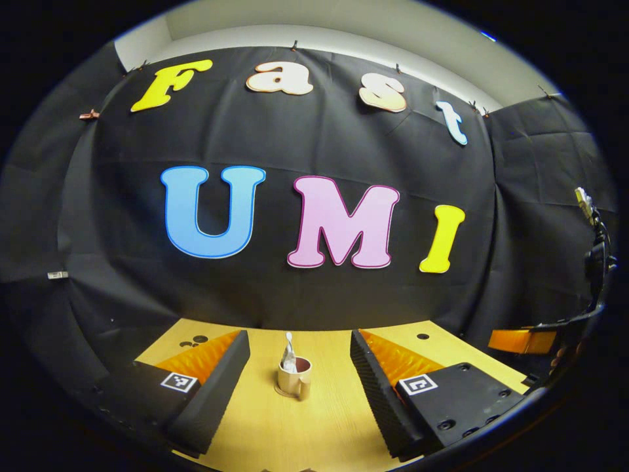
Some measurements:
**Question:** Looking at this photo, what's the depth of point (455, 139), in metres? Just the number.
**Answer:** 0.715

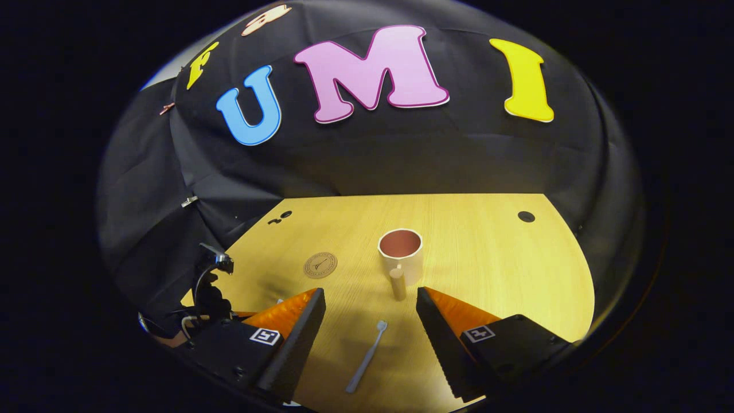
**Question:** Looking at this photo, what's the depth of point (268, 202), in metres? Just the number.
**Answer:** 0.810

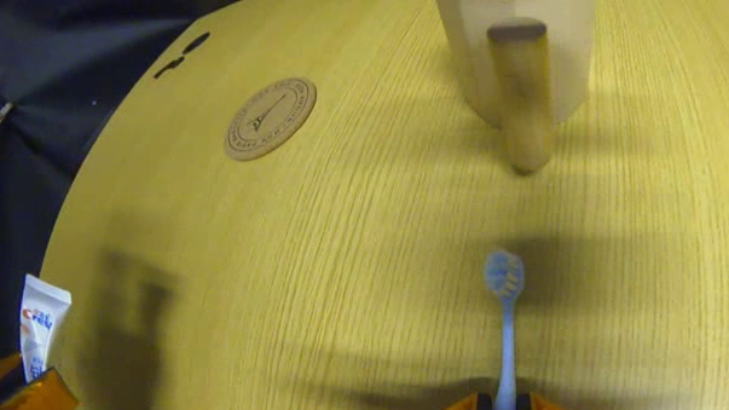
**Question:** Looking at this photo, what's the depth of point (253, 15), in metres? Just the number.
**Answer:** 0.513

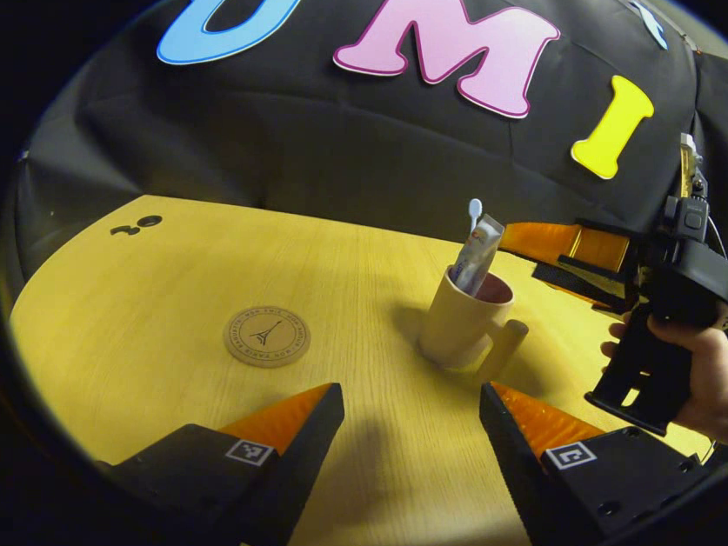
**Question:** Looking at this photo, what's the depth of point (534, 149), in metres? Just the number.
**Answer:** 0.420

